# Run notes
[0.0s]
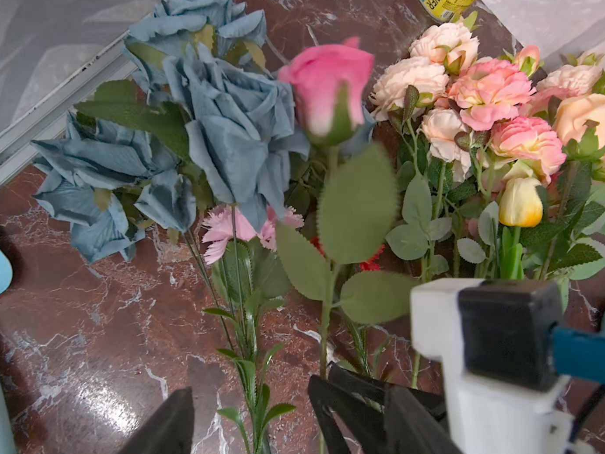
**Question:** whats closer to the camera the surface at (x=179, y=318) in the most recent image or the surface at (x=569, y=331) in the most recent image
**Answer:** surface at (x=569, y=331) in the most recent image

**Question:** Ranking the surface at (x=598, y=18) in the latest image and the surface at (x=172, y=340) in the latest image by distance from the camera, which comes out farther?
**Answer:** surface at (x=598, y=18) in the latest image

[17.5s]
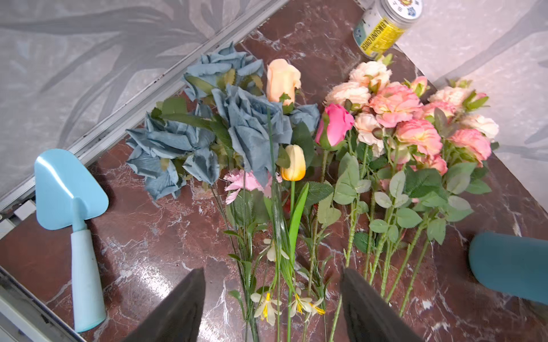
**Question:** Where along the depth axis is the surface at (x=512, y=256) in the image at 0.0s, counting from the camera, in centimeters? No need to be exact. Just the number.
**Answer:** 27

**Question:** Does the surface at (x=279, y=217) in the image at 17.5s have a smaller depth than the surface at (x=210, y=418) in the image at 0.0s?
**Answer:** yes

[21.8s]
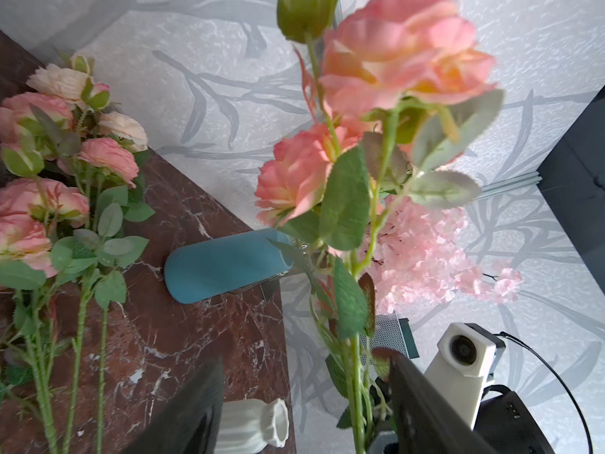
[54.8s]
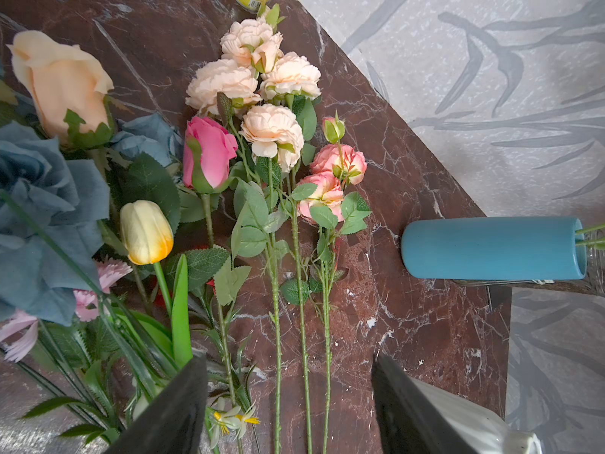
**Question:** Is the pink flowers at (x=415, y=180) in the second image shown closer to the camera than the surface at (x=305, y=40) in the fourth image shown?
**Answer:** yes

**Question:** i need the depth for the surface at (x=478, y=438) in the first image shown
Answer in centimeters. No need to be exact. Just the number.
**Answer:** 11

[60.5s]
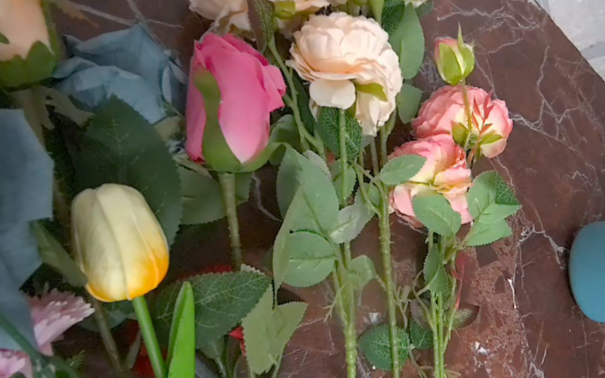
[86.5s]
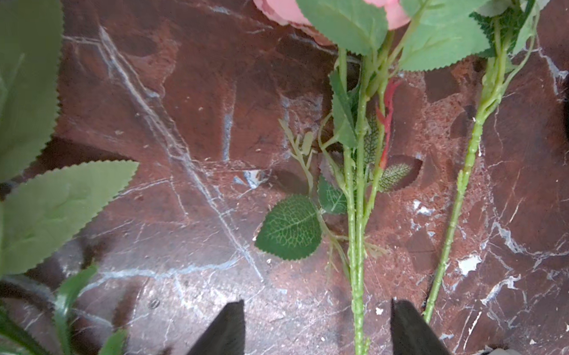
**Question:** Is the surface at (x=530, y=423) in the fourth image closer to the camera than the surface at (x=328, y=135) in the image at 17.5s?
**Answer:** no

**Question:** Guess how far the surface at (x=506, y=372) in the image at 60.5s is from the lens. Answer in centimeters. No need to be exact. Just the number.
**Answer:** 37

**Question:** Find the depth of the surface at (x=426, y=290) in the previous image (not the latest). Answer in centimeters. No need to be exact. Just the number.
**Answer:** 33

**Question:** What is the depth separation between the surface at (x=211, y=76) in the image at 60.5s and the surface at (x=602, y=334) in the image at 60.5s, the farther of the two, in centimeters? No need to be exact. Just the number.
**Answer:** 22

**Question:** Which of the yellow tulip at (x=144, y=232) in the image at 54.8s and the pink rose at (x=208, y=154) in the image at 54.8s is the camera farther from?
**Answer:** pink rose

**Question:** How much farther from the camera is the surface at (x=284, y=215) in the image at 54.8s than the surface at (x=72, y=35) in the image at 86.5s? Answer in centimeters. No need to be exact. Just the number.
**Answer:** 20

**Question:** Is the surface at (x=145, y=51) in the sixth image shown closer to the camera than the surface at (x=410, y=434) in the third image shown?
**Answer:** no

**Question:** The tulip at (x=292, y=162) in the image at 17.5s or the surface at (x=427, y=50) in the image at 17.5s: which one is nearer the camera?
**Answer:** tulip at (x=292, y=162) in the image at 17.5s

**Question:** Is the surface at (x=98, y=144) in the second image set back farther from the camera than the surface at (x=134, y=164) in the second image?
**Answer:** yes

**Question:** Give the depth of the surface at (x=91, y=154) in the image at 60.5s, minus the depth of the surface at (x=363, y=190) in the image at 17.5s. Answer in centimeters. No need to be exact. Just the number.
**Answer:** -9

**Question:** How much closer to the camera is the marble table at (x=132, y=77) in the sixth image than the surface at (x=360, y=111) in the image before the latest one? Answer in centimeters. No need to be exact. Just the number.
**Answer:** 16

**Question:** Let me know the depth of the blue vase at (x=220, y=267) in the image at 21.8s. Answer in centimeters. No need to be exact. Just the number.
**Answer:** 42

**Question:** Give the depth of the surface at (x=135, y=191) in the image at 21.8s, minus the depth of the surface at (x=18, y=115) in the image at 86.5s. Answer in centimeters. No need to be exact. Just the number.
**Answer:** 24

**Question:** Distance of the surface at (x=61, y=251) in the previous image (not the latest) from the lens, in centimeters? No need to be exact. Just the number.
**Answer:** 17

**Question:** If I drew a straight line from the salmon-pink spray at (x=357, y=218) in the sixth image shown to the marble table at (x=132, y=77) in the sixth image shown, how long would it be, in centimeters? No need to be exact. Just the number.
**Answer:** 13

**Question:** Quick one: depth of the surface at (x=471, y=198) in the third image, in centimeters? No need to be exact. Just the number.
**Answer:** 12

